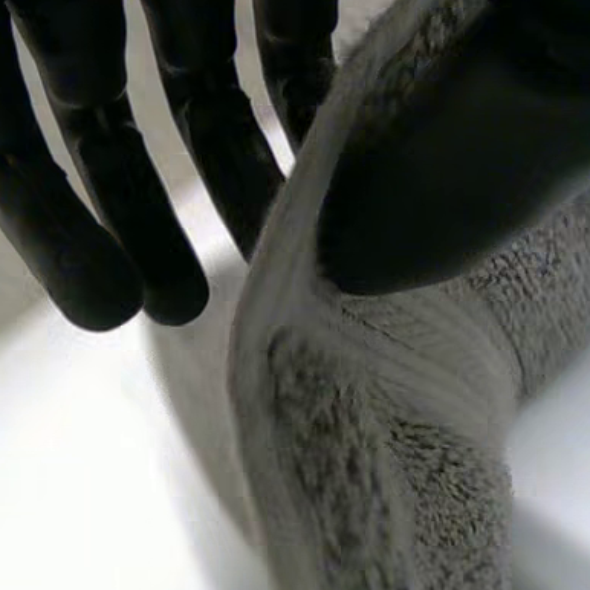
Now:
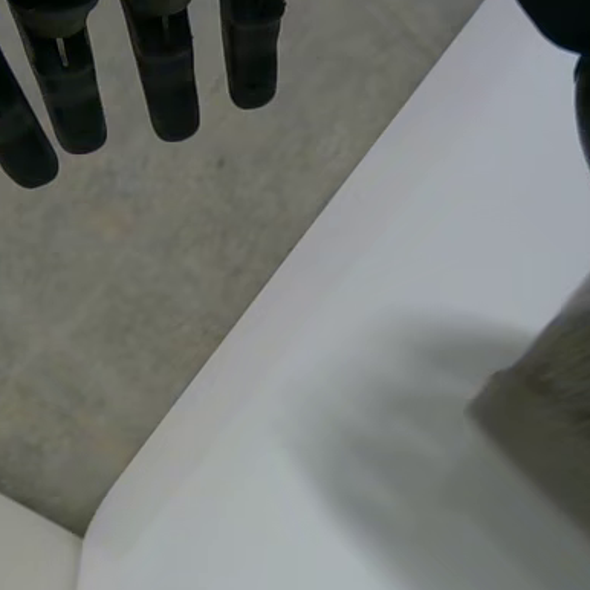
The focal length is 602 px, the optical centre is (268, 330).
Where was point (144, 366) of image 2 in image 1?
out of view
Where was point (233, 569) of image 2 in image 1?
out of view
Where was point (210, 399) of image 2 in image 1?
[15, 354]
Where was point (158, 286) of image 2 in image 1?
out of view
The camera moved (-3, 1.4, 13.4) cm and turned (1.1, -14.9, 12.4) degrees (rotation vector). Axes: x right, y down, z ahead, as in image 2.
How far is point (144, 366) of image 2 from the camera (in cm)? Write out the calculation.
In image 1: out of view, so can't triangulate
Depth by eye ≈ 55.4 cm
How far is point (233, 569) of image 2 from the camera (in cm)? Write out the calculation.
In image 1: out of view, so can't triangulate
Depth by eye ≈ 27.8 cm
